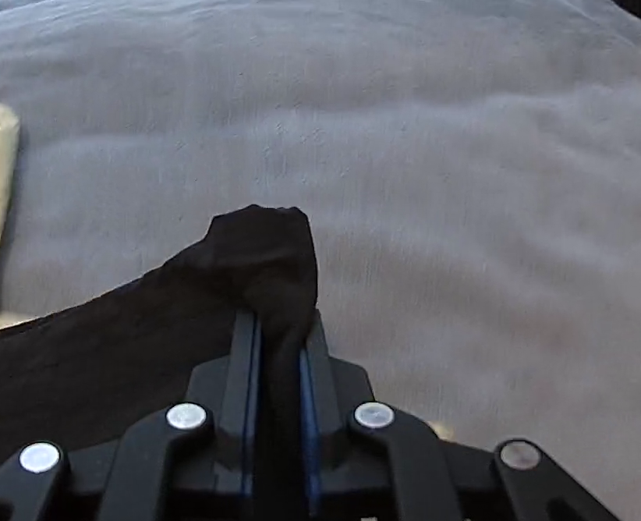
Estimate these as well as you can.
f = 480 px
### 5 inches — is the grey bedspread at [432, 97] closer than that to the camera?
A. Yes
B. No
B.

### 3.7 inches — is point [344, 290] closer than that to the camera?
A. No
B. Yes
A.

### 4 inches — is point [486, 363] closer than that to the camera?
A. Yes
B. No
B.

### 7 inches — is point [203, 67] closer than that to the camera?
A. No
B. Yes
A.

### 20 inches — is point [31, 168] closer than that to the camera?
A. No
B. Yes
B.

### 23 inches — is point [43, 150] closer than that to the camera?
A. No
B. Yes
B.

